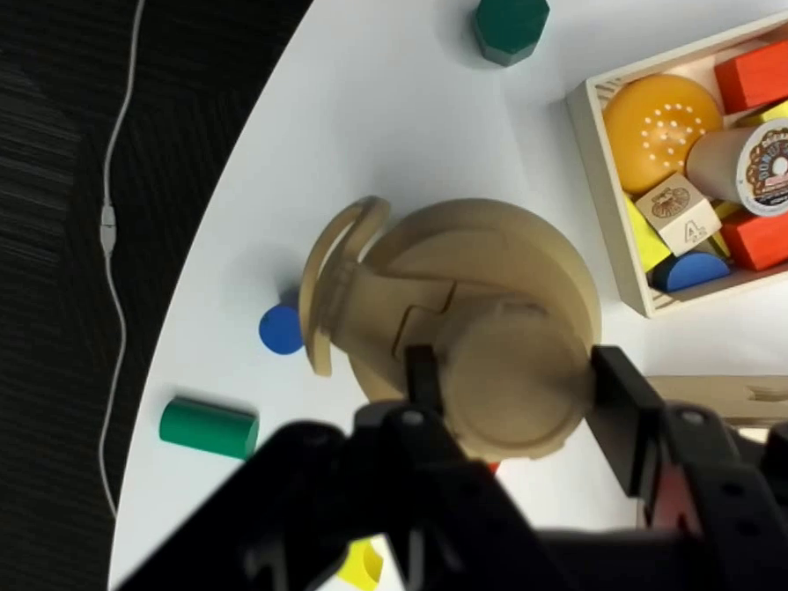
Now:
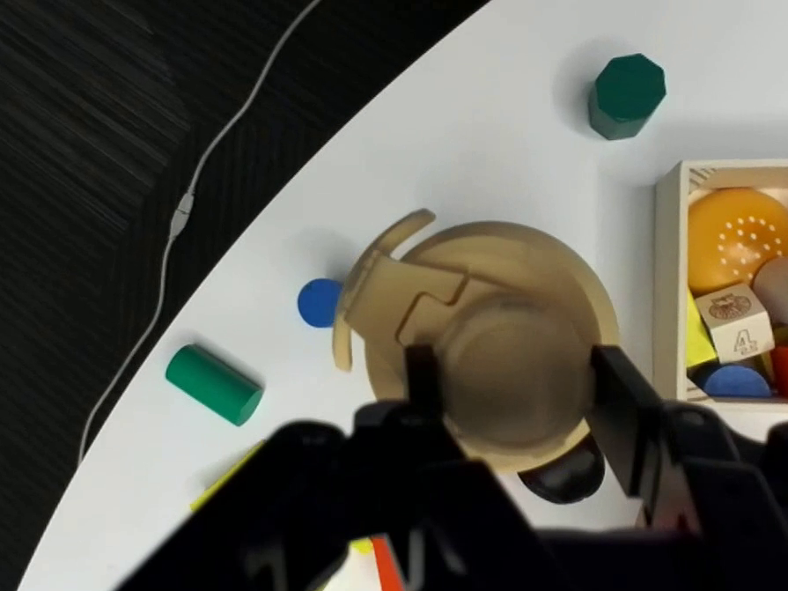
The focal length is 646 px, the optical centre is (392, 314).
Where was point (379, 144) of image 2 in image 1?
[283, 144]
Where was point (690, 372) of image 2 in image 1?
[650, 274]
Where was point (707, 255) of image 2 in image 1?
[635, 156]
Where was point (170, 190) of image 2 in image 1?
[86, 207]
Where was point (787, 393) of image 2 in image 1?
[744, 264]
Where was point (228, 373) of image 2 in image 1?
[219, 413]
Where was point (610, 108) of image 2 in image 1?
[500, 42]
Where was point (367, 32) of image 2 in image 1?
out of view
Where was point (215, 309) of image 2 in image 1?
[186, 356]
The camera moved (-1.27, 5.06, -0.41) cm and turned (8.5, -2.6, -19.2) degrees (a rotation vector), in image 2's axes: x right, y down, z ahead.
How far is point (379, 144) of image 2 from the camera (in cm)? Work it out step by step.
In image 1: (283, 144)
Lens distortion: small
With the camera's turn undone = (283, 144) rotated by (-8.5, 2.6, 19.2) degrees = (359, 222)
Parallax in y = 222 - 144 = 78 px
Pixels from centre = 222 - 314 = -92 px
Depth = (focal length * move down - pixels from centre * move ahead) / parallax = (646 * 5.06 - (-92) * (-0.41)) / 78 = (3268.76 - 37.72) / 78 = 3231.04 / 78 = 41.4 cm
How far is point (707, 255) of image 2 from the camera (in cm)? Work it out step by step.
In image 1: (635, 156)
Lens distortion: small
With the camera's turn undone = (635, 156) rotated by (-8.5, 2.6, 19.2) degrees = (688, 344)
Parallax in y = 344 - 255 = 89 px
Pixels from centre = 344 - 314 = 30 px
Depth = (focal length * move down - pixels from centre * move ahead) / parallax = (646 * 5.06 - 30 * (-0.41)) / 89 = (3268.76 - (-12.3)) / 89 = 3281.06 / 89 = 36.9 cm
